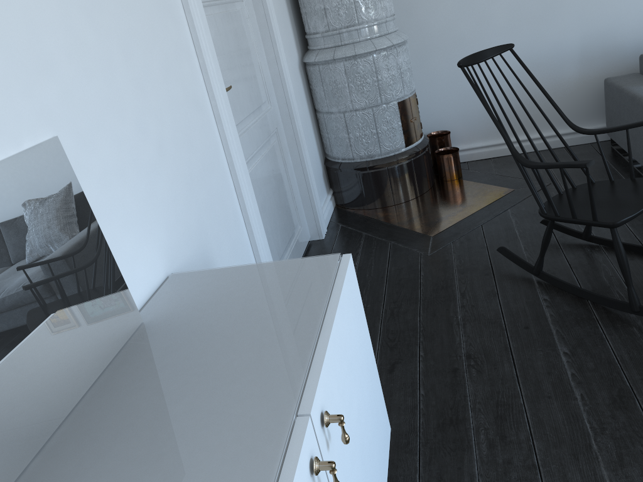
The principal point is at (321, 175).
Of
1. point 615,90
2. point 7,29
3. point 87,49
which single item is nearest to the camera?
point 7,29

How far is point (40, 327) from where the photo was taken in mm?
1089

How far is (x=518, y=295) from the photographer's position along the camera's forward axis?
95.3 inches

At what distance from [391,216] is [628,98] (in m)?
1.57

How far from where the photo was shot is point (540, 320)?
2.23 m

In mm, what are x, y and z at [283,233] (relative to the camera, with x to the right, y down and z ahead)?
(-202, 308, 2934)

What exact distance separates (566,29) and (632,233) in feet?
5.48

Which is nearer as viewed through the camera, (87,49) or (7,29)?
(7,29)

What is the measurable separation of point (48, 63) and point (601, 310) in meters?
2.13

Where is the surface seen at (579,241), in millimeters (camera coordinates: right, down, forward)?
(1276, 330, 2731)

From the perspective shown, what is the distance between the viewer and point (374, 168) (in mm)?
3608

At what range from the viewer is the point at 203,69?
2094 millimetres

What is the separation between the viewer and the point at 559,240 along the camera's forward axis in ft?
9.15

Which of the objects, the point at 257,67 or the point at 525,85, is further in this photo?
the point at 525,85

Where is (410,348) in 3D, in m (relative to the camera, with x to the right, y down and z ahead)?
(0.36, 0.70, 2.24)

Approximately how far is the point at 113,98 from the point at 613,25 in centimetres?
345

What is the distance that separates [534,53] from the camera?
3.86 m

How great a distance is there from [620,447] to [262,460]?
26.6 feet

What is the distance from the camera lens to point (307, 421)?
0.95m

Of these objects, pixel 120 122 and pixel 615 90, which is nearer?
pixel 120 122

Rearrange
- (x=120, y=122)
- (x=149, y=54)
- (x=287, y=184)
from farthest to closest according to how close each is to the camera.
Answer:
(x=287, y=184)
(x=149, y=54)
(x=120, y=122)

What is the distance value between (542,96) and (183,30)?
285cm

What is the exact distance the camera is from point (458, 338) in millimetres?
2234
